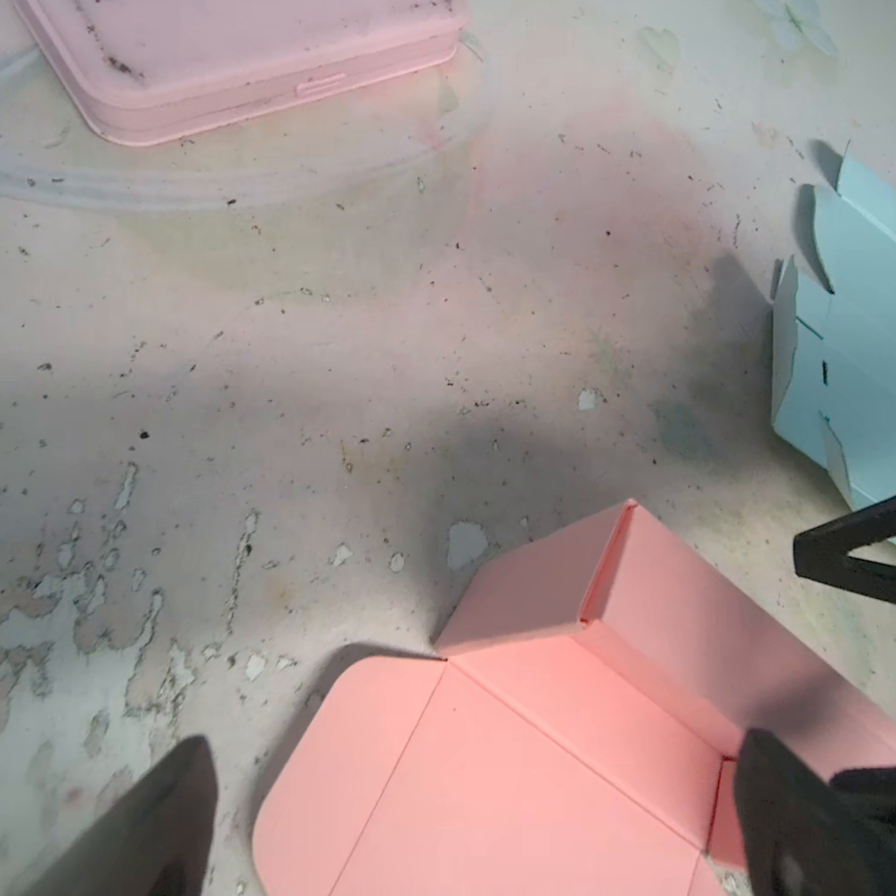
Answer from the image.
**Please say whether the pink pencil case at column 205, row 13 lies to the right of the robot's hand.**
No.

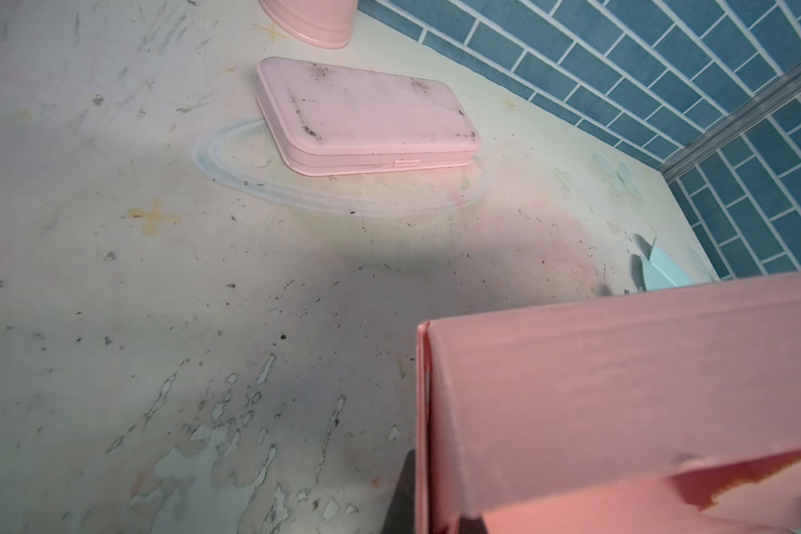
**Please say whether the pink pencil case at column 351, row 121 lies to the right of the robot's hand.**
No.

